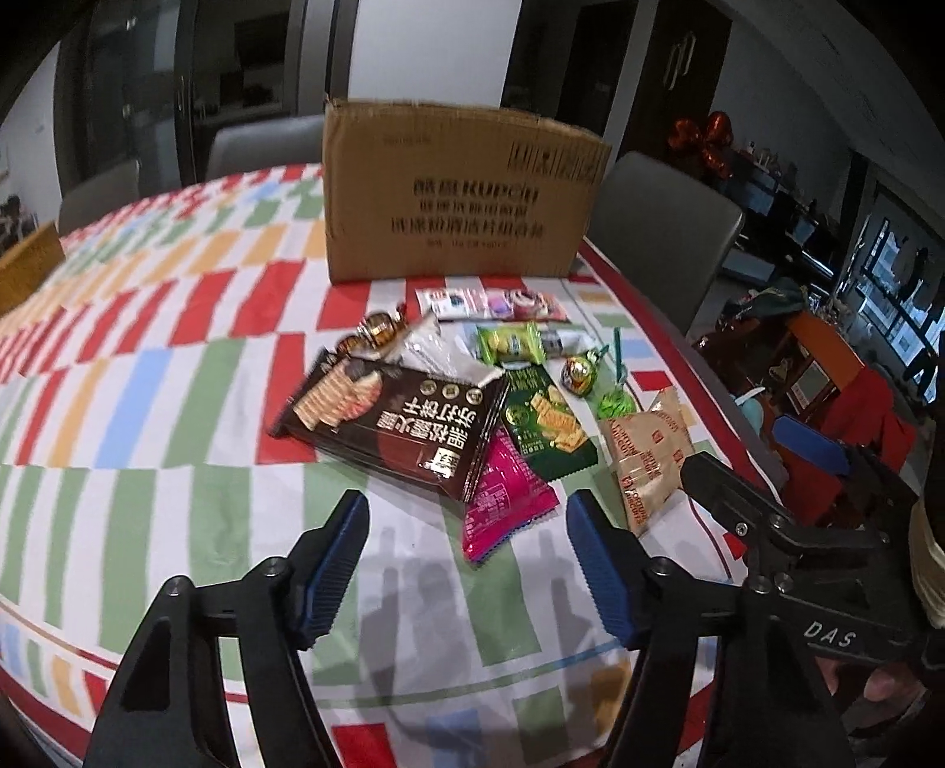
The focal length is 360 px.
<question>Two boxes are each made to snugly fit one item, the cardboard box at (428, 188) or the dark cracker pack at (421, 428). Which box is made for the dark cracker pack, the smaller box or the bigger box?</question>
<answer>the smaller box</answer>
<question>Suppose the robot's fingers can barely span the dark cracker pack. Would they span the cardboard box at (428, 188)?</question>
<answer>no</answer>
